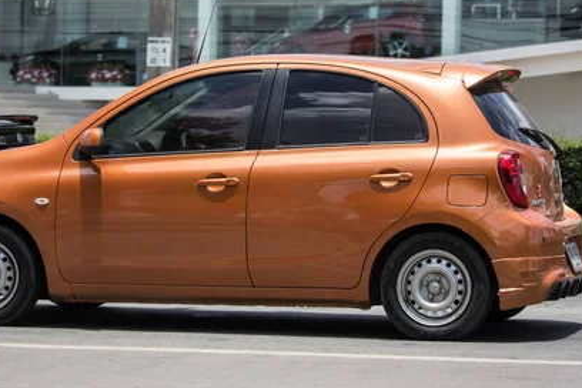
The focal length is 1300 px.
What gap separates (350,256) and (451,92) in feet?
3.71

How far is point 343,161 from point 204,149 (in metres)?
0.88

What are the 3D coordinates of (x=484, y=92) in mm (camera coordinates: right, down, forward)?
(1160, -613, 7859)

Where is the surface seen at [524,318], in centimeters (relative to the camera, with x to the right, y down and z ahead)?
(156, 84, 882)

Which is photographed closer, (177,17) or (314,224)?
(314,224)

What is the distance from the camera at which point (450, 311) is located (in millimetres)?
7566

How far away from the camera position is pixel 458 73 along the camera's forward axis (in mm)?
7793

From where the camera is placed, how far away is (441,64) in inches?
313

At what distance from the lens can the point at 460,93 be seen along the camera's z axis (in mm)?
7670

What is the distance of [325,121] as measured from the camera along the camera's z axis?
7.79 metres

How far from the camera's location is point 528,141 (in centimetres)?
780

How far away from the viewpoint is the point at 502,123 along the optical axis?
773 cm

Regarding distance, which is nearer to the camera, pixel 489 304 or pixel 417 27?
pixel 489 304

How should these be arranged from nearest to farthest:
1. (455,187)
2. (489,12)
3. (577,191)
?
(455,187), (577,191), (489,12)

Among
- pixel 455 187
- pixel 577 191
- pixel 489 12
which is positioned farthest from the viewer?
pixel 489 12

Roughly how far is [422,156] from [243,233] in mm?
1151

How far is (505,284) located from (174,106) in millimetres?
2273

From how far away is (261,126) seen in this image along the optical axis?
25.7ft

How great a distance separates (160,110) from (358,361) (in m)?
2.10

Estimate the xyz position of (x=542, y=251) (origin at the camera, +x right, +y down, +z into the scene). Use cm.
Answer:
(143, 33, 750)

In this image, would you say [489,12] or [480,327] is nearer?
[480,327]

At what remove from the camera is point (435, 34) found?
26.2 m

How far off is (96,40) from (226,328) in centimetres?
2050
